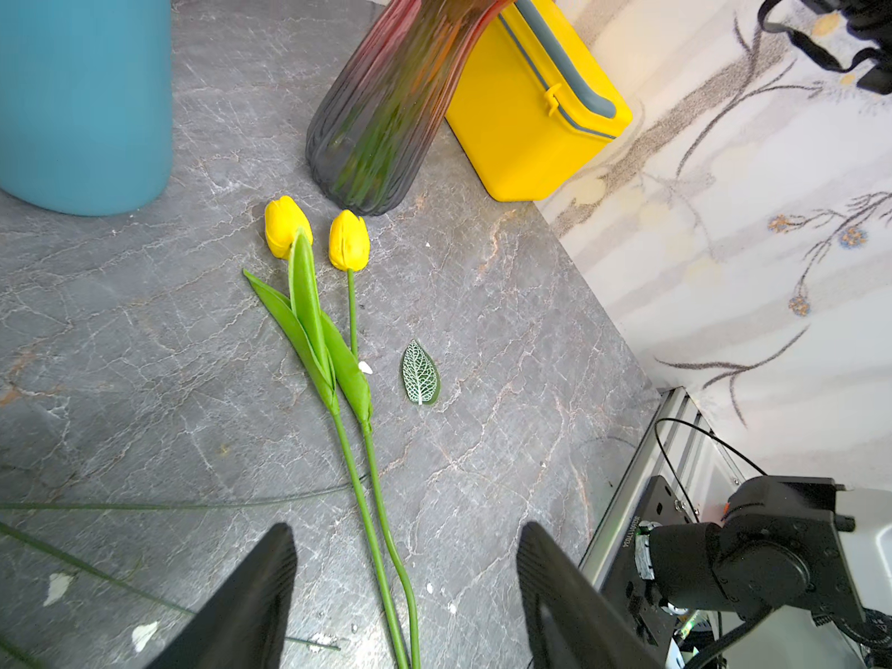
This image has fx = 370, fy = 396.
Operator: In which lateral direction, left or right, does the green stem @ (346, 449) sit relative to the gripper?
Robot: Left, I think.
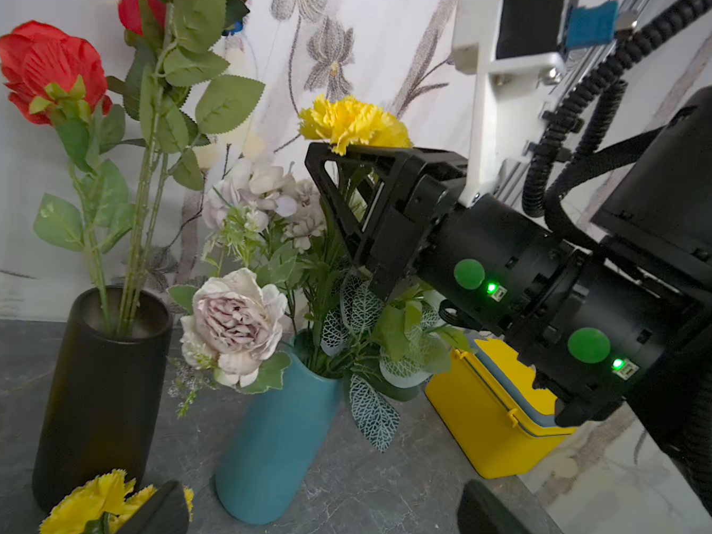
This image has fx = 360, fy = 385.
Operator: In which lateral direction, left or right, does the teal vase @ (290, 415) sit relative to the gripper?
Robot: Left, I think.
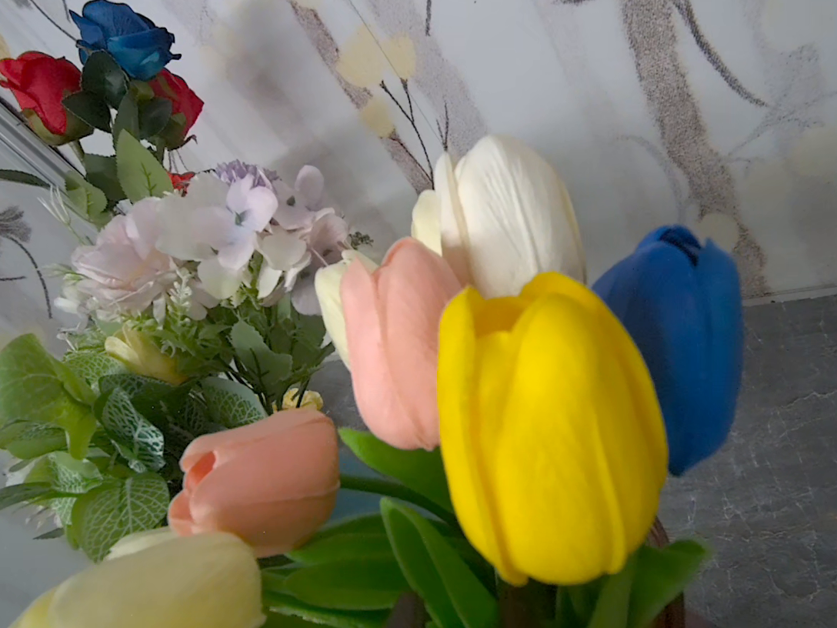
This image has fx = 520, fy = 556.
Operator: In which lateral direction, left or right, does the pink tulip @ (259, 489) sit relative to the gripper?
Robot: Left, I think.
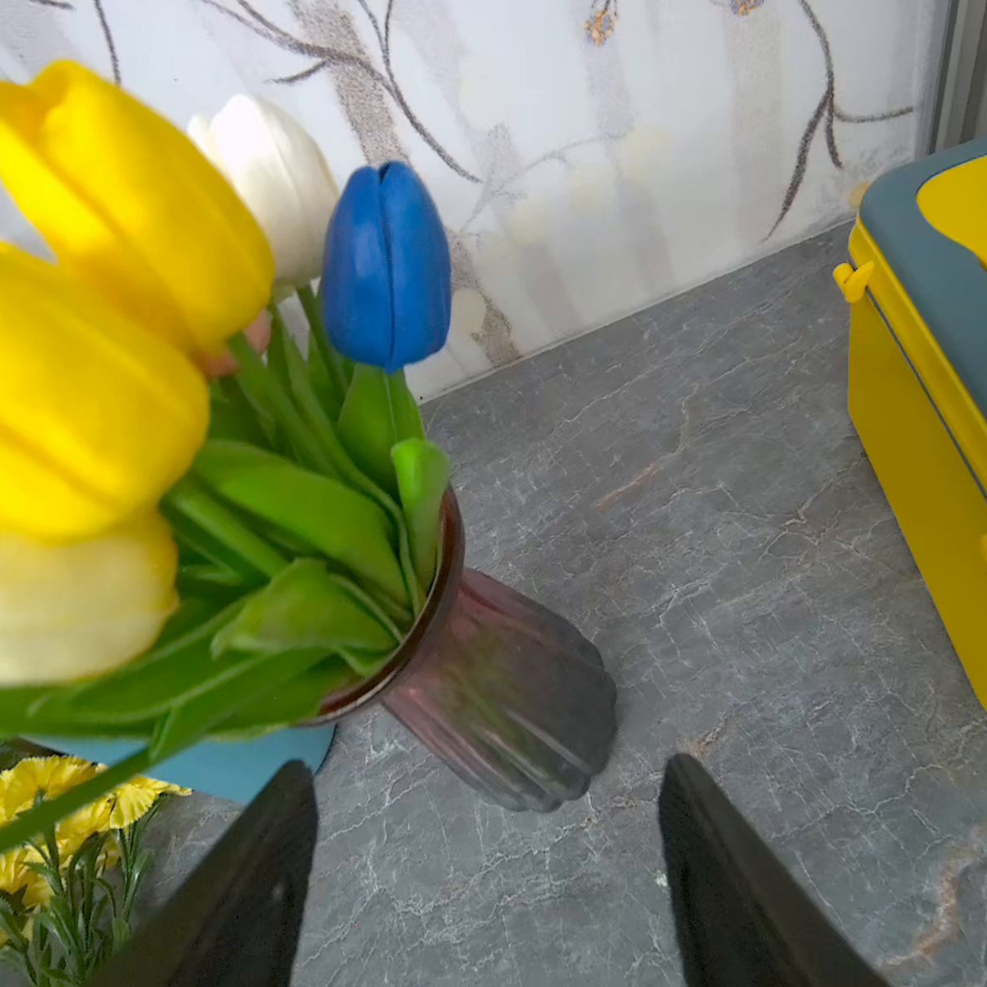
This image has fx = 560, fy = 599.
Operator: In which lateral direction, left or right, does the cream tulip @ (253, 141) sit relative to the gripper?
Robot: Left, I think.
